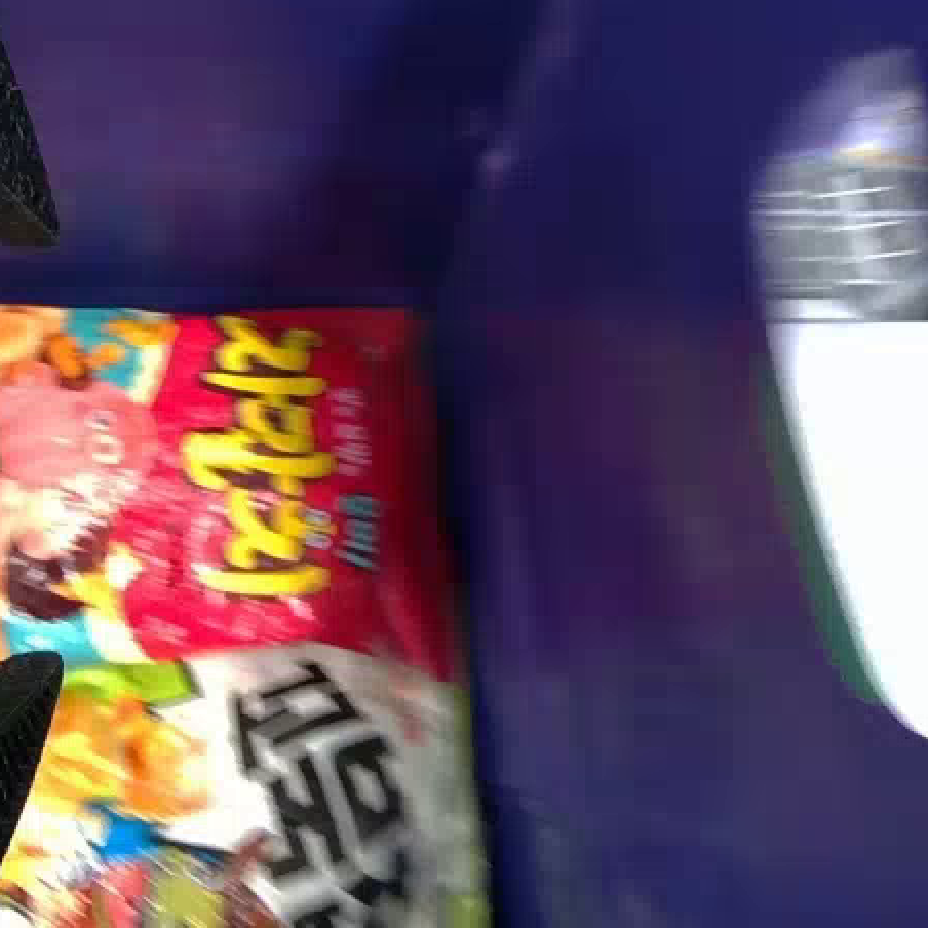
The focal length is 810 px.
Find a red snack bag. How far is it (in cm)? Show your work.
Position in the image: (105, 483)
Endpoints: (111, 310), (126, 665)
Span in pixels = sqrt((126 - 111)**2 + (665 - 310)**2) = 355 px
Physical span ~ 14.7 cm
Depth = focal length * physical span / span in pixels = 810 * 14.7 / 355 = 33.5 cm
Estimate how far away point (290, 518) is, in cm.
31.5
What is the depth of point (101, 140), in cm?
28.8
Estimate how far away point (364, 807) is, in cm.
29.8
